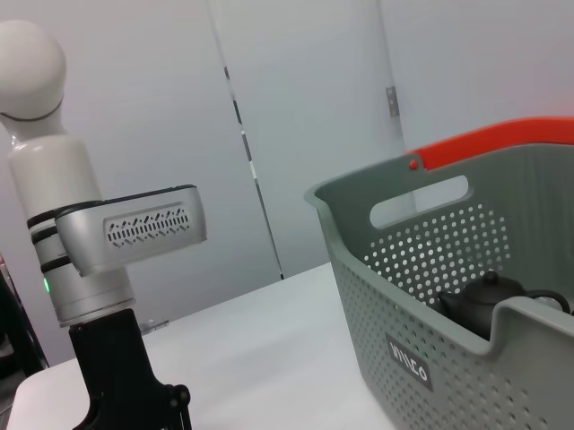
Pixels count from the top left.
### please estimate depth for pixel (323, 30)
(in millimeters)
777mm.

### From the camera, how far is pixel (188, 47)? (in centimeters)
75.9cm.

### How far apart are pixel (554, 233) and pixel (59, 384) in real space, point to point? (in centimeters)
58.0cm.

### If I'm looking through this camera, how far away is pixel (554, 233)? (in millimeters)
539mm.

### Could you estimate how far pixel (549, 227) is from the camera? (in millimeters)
540mm.

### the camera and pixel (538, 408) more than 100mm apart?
Yes.

